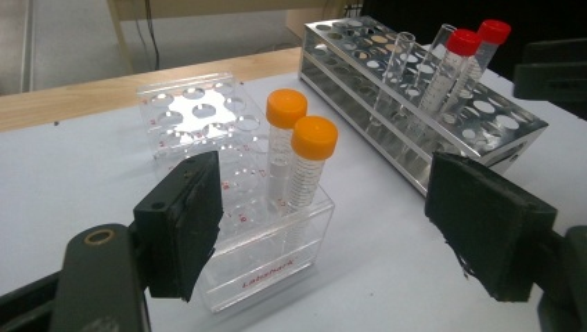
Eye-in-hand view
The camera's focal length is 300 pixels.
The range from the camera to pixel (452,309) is 0.210 m.
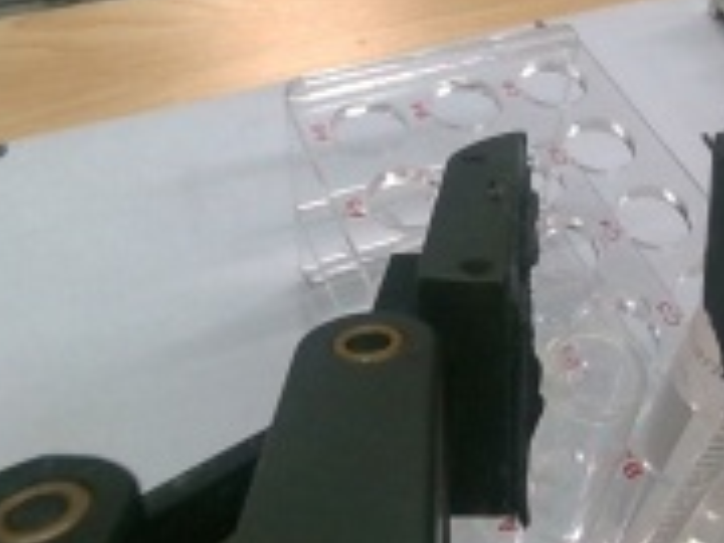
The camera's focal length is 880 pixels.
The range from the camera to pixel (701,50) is 0.332 m.
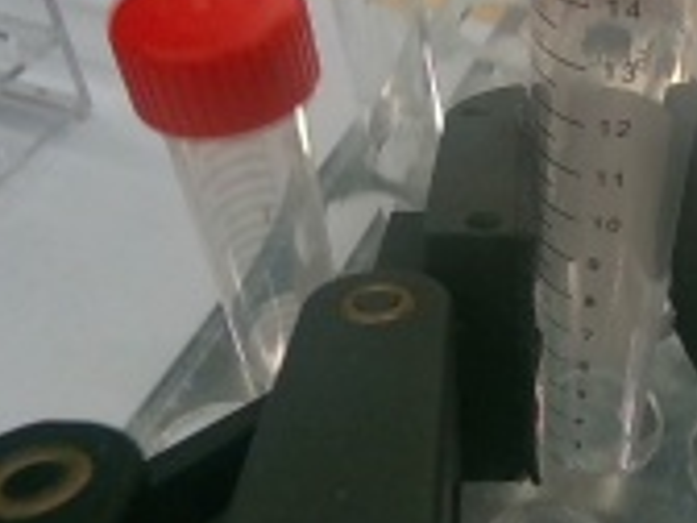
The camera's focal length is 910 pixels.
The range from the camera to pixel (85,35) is 0.337 m.
